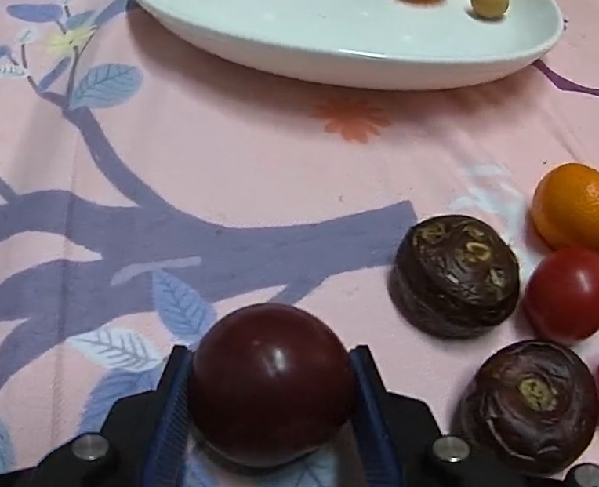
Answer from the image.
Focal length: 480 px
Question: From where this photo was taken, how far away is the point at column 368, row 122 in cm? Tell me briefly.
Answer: The point at column 368, row 122 sits 20.1cm from the camera.

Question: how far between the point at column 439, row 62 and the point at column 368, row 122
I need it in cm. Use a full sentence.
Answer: The segment joining the point at column 439, row 62 and the point at column 368, row 122 has a length of 4.3cm.

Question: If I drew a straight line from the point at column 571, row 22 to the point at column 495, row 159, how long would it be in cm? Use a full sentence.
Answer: A straight line from the point at column 571, row 22 to the point at column 495, row 159 would be 21.4cm long.

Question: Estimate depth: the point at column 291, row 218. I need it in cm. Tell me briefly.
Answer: The point at column 291, row 218 sits 16.7cm from the camera.

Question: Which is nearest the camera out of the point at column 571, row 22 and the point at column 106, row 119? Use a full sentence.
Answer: Of the point at column 571, row 22 and the point at column 106, row 119, the one in front from the camera's view is the point at column 106, row 119.

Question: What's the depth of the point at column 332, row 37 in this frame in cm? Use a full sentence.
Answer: Along the camera's viewing axis, the point at column 332, row 37 is 23.8cm out.

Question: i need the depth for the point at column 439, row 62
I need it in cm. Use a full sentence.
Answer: The distance from the camera to the point at column 439, row 62 is 17.1cm.

